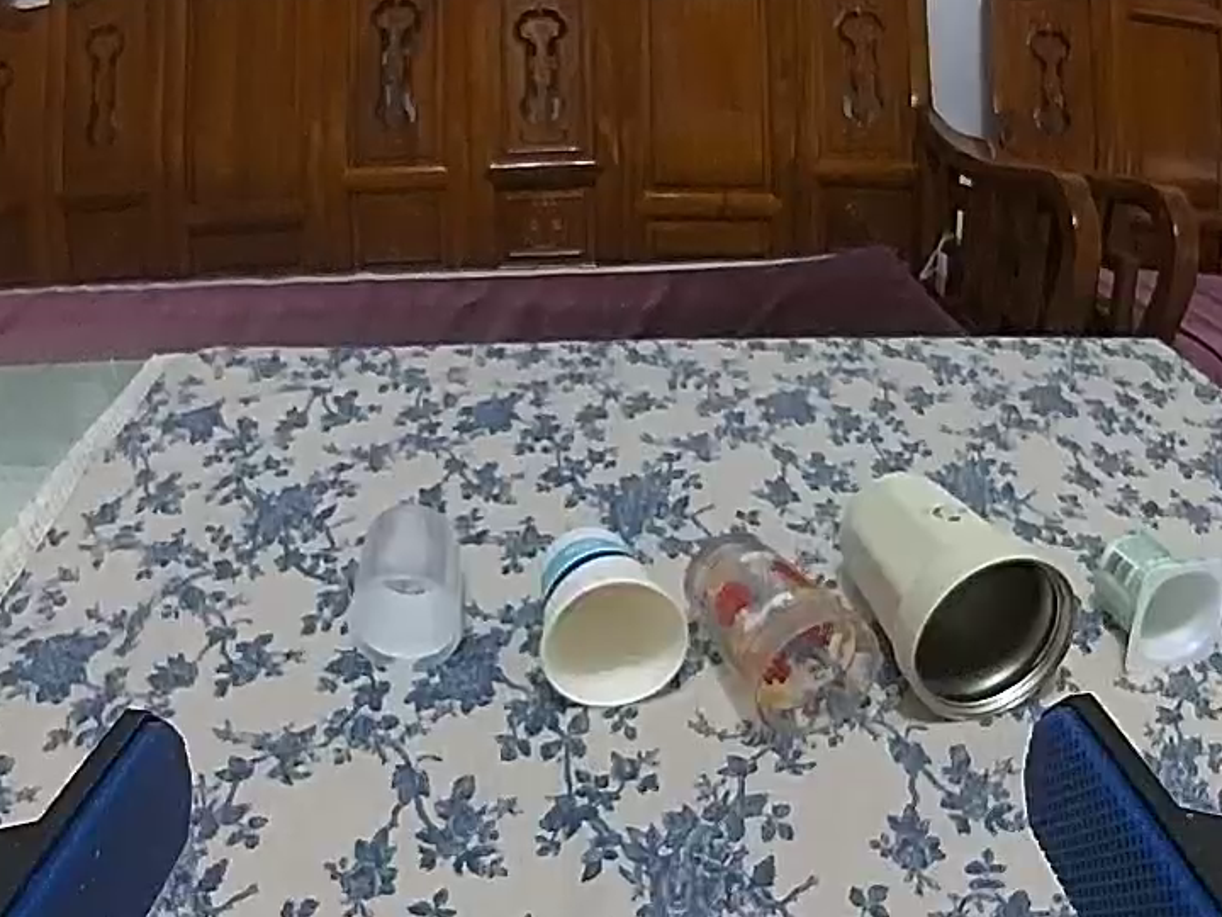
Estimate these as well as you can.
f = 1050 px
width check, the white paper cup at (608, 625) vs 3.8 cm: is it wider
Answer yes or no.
yes
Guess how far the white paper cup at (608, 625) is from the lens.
49.3 cm or so.
